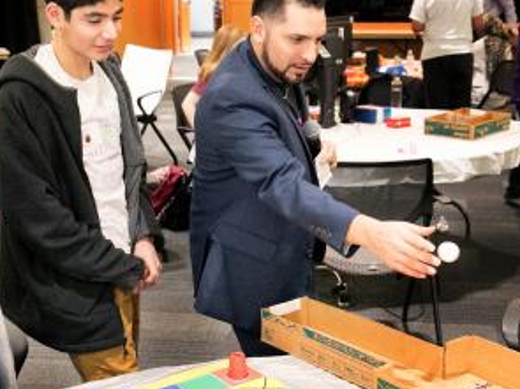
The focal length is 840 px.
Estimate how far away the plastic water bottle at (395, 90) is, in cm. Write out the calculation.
Edges: (396, 76), (396, 108)
Real size: about 23.2 cm
Apparent size = 108 - 76 = 32 px
Depth = focal length * real size / apparent size = 840 * 23.2 / 32 = 609.0 cm
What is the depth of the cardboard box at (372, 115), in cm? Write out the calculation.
Edges: (353, 113), (391, 116)
Real size: about 22.5 cm
Apparent size = sqrt((391 - 353)^2 + (116 - 113)^2) = 38 px
Depth = focal length * real size / apparent size = 840 * 22.5 / 38 = 497.4 cm
